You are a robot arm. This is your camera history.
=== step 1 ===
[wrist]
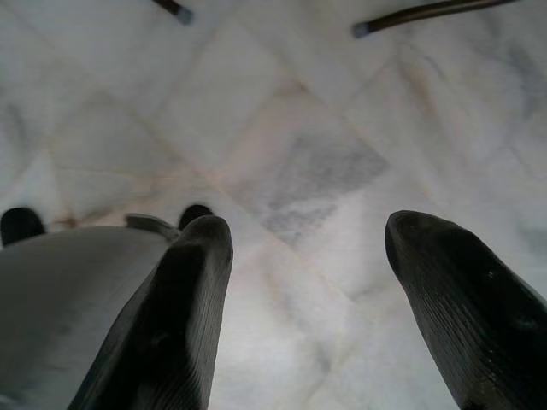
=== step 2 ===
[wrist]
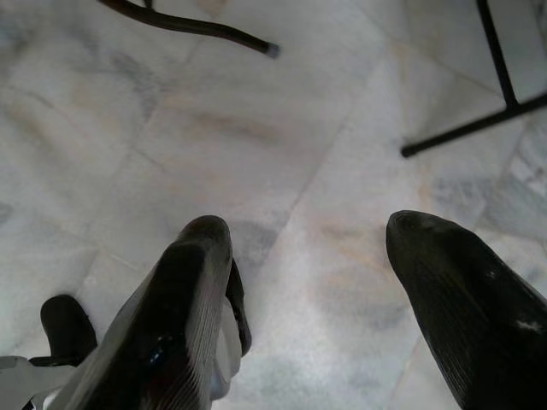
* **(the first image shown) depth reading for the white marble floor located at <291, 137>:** 65 cm
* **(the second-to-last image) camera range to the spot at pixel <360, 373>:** 67 cm
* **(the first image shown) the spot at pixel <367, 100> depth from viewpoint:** 66 cm
